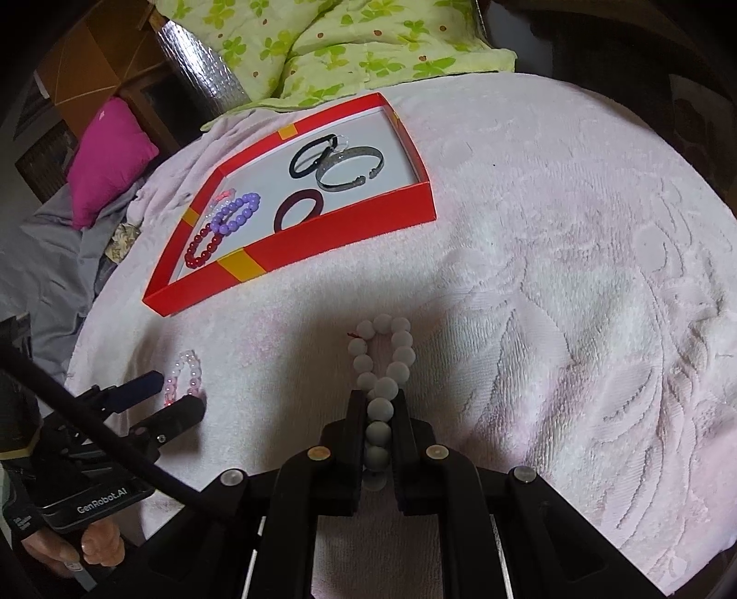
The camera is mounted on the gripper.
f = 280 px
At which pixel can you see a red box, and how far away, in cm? [322, 235], 16.9 cm
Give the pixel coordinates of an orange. can't see any orange
